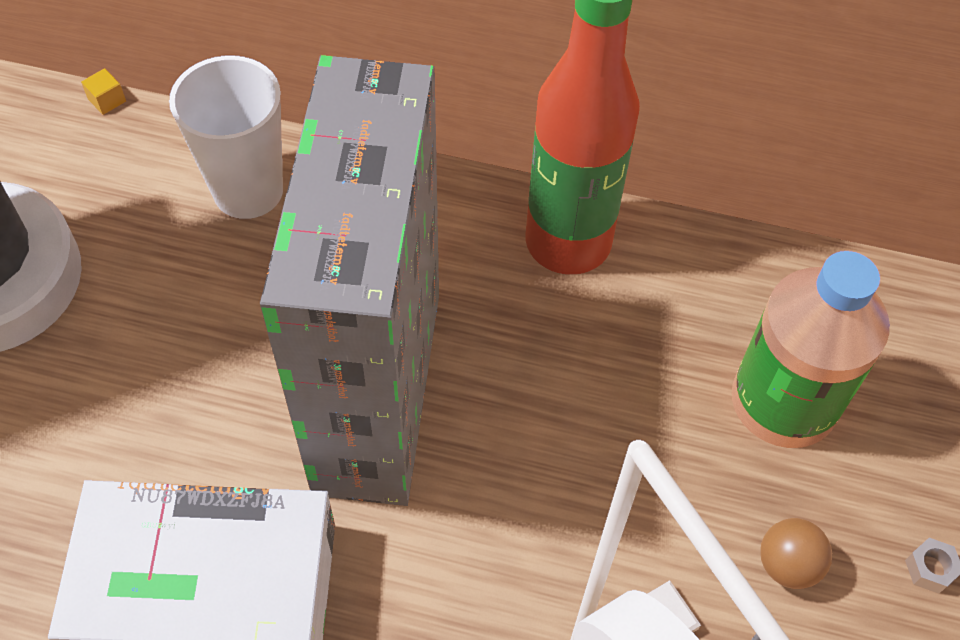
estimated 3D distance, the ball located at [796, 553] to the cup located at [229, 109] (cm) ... 46.0
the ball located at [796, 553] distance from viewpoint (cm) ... 65.2
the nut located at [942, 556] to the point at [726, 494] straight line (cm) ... 12.8
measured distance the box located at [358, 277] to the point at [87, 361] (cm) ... 30.2
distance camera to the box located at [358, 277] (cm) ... 52.5
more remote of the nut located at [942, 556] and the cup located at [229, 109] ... cup
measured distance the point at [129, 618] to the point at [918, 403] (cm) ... 49.2
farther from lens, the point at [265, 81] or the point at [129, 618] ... point at [265, 81]
